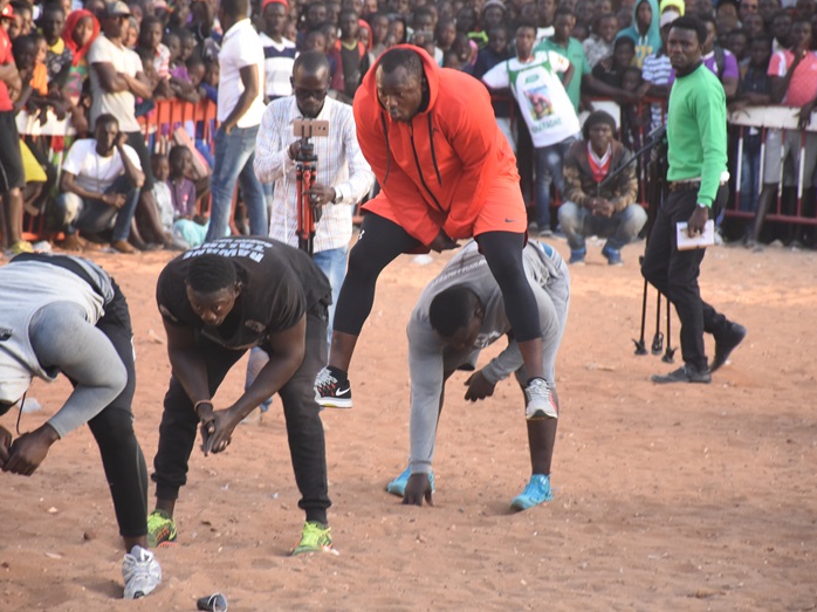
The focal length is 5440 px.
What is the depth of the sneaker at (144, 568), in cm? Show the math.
Opposite edges: (138, 545), (138, 598)
Physical span across the line of sight ~ 17.3 cm
Span in pixels = 598 - 545 = 53 px
Distance = focal length * physical span / span in pixels = 5440 * 17.3 / 53 = 1775.7 cm
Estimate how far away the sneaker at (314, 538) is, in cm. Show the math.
Opposite edges: (292, 552), (336, 552)
Physical span across the line of sight ~ 15.4 cm
Span in pixels = 336 - 292 = 44 px
Distance = focal length * physical span / span in pixels = 5440 * 15.4 / 44 = 1904.0 cm
